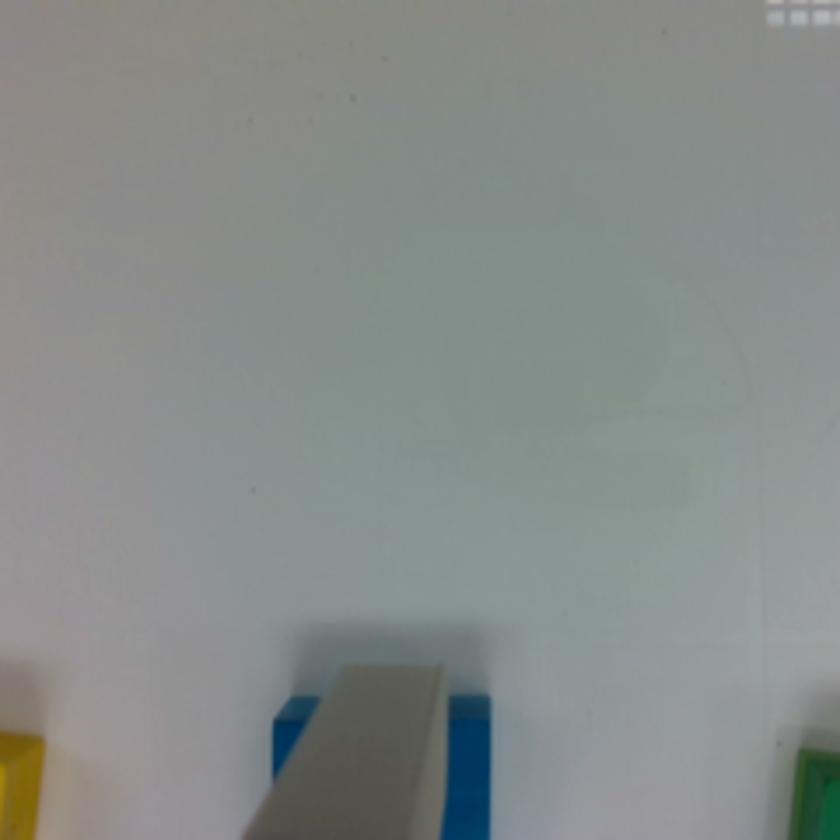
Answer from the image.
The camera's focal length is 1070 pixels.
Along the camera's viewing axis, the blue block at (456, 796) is 13.7 in out.
